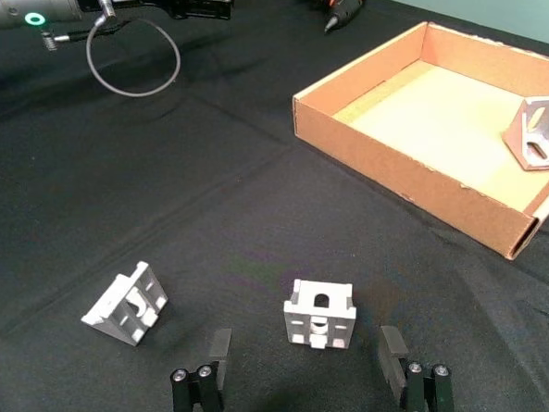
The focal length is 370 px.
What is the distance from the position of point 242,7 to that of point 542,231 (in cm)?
50.4

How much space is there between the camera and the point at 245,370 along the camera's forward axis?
0.198 m

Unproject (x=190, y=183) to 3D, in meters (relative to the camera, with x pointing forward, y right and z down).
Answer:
(0.302, -0.069, -0.018)

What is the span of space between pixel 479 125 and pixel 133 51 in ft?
1.351

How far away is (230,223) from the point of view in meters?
0.270

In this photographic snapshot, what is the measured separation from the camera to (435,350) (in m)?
0.198

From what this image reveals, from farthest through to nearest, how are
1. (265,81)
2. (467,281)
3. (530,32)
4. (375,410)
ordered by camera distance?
(530,32) → (265,81) → (467,281) → (375,410)

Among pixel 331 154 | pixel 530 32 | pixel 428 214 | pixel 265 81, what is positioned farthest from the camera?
pixel 530 32

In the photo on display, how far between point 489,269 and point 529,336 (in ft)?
0.145

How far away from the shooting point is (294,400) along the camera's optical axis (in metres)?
0.186

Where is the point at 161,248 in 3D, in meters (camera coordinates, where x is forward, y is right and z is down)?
(0.259, -0.080, 0.030)

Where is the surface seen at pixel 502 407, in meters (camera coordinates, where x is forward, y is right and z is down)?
(0.177, 0.114, 0.101)

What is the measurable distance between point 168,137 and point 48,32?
13.5 centimetres

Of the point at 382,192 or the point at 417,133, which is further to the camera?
the point at 417,133

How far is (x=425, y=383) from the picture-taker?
13.0 cm

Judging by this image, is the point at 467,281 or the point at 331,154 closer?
the point at 467,281

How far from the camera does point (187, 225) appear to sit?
0.271m

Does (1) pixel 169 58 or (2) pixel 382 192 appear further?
(1) pixel 169 58

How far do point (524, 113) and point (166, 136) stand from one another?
0.304 meters

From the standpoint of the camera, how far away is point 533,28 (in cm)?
66.0

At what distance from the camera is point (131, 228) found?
273mm

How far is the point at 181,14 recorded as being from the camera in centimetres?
32.7

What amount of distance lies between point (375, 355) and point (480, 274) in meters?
0.089
